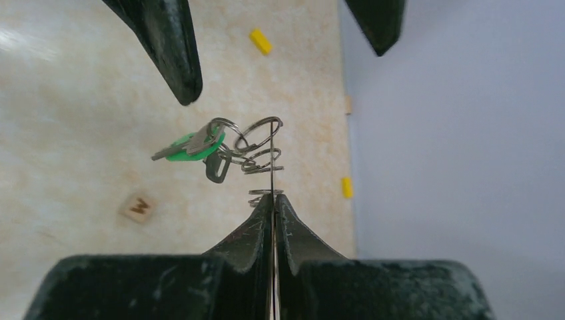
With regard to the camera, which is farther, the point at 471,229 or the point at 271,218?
the point at 471,229

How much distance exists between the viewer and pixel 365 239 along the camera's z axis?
2.430 feet

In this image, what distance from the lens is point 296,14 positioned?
690 millimetres

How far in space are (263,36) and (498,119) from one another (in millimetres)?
492

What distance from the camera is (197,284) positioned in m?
0.031

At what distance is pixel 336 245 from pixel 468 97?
0.430 meters

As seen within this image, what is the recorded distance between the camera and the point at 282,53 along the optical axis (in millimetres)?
639

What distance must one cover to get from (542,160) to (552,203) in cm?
7.5

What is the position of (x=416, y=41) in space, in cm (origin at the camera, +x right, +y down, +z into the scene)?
(32.0, -28.8, 68.1)

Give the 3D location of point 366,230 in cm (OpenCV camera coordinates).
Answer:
(21.6, 17.6, 74.0)

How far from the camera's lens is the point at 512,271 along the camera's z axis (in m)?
0.522

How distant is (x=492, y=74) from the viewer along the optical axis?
567 millimetres

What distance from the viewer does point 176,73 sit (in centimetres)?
7.2

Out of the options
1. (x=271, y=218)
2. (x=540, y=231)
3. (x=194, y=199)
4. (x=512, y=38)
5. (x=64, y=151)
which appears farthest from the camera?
(x=512, y=38)

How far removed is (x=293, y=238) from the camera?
9.0 cm

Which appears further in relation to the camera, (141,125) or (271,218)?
(141,125)

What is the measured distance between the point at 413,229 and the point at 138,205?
0.572 m
